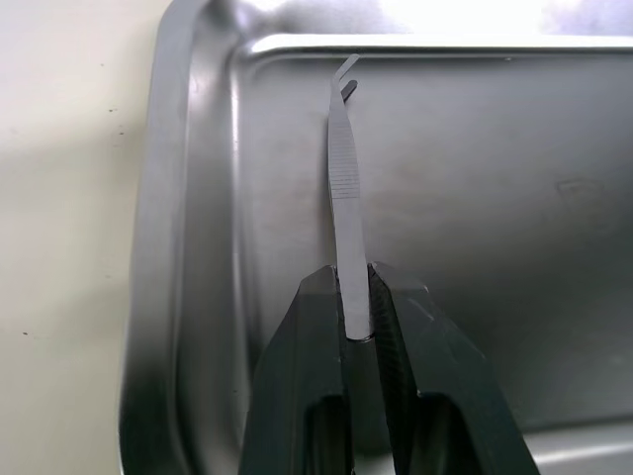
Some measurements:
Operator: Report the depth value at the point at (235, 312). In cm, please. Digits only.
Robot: 10.4
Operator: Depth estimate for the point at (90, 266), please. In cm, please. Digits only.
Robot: 12.3
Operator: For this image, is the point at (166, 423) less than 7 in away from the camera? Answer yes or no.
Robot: Yes
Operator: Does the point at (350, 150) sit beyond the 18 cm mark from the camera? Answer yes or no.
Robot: No
